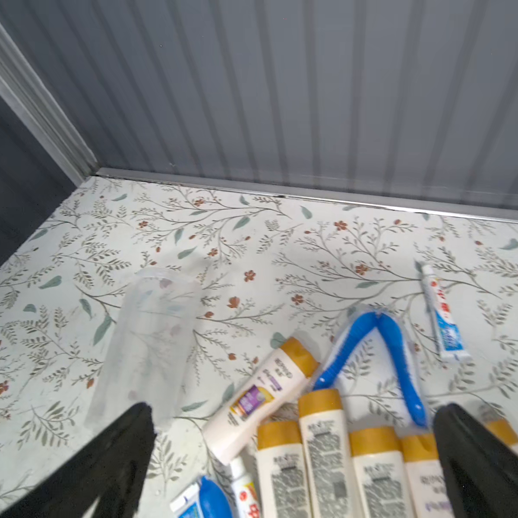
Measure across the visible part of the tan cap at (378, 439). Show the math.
Physical size ~ 4.1 cm
Edges: (350, 443), (397, 437)
Apparent size = sqrt((397 - 350)**2 + (443 - 437)**2) = 47 px
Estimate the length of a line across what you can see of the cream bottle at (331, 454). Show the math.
Physical size ~ 3.9 cm
Edges: (306, 460), (351, 451)
Apparent size = sqrt((351 - 306)**2 + (460 - 451)**2) = 46 px
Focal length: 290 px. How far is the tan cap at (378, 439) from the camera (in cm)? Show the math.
Distance from the camera = focal length * physical size / apparent size = 290 * 4.1 / 47 = 25.3 cm
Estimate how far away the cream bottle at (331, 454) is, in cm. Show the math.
Distance from the camera = focal length * physical size / apparent size = 290 * 3.9 / 46 = 24.6 cm
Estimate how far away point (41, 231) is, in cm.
48.6
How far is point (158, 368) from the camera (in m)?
0.329
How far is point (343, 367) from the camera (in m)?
0.306
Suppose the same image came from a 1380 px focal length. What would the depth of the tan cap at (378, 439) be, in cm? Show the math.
Distance from the camera = focal length * physical size / apparent size = 1380 * 4.1 / 47 = 120.4 cm
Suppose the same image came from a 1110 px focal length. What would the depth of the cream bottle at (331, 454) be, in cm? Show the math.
Distance from the camera = focal length * physical size / apparent size = 1110 * 3.9 / 46 = 94.1 cm
